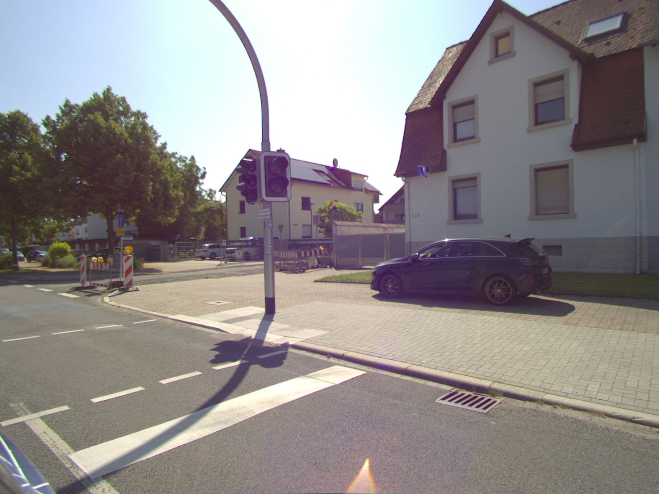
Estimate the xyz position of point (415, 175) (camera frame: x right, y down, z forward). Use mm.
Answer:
(3764, -3033, 17789)

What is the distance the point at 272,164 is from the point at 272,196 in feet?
2.22

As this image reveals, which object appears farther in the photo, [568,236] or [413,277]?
[568,236]

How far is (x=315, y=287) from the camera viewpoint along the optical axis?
44.6 feet

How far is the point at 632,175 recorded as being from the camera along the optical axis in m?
12.6

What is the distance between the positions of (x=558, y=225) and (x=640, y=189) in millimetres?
2479

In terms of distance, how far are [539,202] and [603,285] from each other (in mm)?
5143

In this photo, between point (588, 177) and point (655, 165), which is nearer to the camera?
point (655, 165)

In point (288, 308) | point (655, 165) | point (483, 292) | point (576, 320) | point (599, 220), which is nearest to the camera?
point (576, 320)

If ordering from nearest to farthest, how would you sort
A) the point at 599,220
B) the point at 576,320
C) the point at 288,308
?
the point at 576,320, the point at 288,308, the point at 599,220

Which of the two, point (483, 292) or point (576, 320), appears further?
point (483, 292)

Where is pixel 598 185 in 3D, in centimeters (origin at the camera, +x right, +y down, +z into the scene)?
(873, -194, 1321)

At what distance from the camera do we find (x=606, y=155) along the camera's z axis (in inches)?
513

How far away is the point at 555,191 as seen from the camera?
46.8 ft

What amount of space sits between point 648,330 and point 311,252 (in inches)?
811

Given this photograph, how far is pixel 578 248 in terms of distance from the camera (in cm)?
1363

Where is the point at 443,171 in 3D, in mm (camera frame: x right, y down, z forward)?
(4755, -3066, 16954)

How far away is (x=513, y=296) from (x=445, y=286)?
1.47 metres

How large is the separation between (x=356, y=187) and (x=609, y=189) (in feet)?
126

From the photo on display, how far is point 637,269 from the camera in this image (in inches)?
492

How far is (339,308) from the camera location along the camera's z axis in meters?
9.06

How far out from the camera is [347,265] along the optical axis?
76.3 ft

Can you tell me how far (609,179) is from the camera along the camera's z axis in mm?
12989
